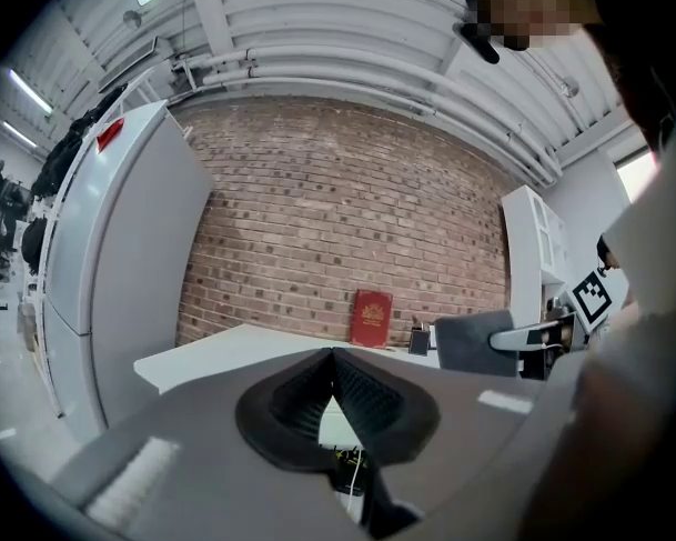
Question: Where along the depth axis is pixel (347, 373), counting from the camera? [centimetres] A rough figure will do. Spell it out.
Answer: eight centimetres

Question: What is the Euclidean distance between pixel (347, 373) and pixel (284, 208)? [centimetres] A rough figure will do. Spell it out.
Answer: ninety-five centimetres

Question: is pixel (255, 327) nearer to camera compared to pixel (455, 217)
(yes/no)
Answer: yes

Question: Estimate how far from the lens pixel (284, 208) is. [centimetres] A rough figure will do. Spell it out.
Answer: eighty-eight centimetres

Question: How far is it from pixel (305, 307) over to pixel (229, 284)? [centimetres] A rough figure will do. Spell it out.
Answer: forty-three centimetres

Question: What depth does the camera see pixel (229, 284) at? [centimetres] A rough figure will do. Spell it out.
Answer: seventy-nine centimetres

Question: Checking: how far is pixel (334, 276) from my camera right now? [centimetres] A rough figure will do. Spell it out.
Answer: eighty-seven centimetres

Question: Quick one: depth of pixel (305, 307)? [centimetres] A rough figure will do. Spell it out.
Answer: eighty-two centimetres

